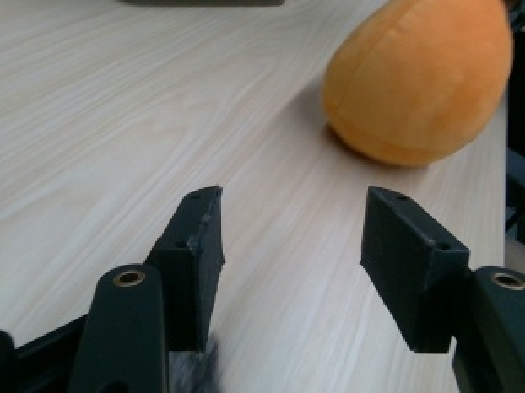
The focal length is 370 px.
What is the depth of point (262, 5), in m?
0.391
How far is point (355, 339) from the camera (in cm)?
18.9
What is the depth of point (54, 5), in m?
0.296
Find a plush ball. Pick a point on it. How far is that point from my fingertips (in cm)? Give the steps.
Where the fingertips would meet: at (292, 215), depth ≈ 11.4 cm
Plush ball: at (429, 44), depth ≈ 20.6 cm
Forward = object depth - fingertip depth = 20.6 - 11.4 = 9.2 cm
Right of the fingertips ≈ 8.5 cm
Down from the fingertips ≈ -9.0 cm
Straight-line distance = sqrt(forward^2 + right^2 + down^2) = sqrt(9.2^2 + 8.5^2 + (-9.0)^2) = 15.4 cm
